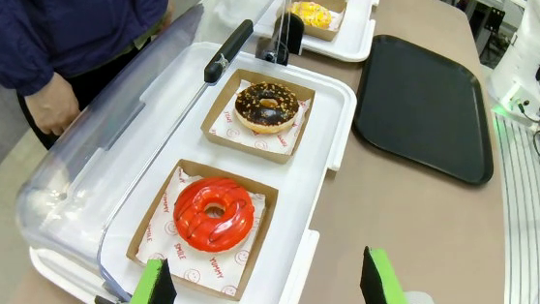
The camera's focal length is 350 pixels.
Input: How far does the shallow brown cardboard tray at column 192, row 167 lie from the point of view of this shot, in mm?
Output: Maybe 432 millimeters.
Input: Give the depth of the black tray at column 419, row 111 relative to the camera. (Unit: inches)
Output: Approximately 22.2 inches.
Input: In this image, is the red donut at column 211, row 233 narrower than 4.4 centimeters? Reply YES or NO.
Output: NO
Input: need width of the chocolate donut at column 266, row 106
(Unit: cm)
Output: About 9.2 centimeters.
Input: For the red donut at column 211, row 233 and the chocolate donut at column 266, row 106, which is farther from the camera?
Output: The chocolate donut sits farther back.
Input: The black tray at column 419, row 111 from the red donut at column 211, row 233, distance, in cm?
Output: ~43.1 centimeters
